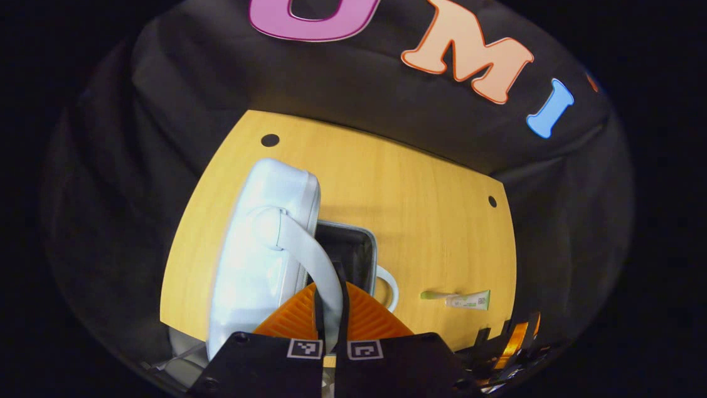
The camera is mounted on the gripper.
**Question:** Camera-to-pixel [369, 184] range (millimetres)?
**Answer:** 533

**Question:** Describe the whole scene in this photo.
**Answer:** A gripper with orange fingers reaches over a light wooden table, holding the strap of a pale case or bag that has a dark interior. A small tube lies on the table to the right. Dark fabric surrounds the table, with large colorful letters on it.

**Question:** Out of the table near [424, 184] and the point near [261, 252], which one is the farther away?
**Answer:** table

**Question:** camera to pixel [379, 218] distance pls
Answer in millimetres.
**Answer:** 493

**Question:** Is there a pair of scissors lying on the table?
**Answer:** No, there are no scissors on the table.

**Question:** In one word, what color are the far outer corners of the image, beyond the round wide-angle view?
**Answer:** Black

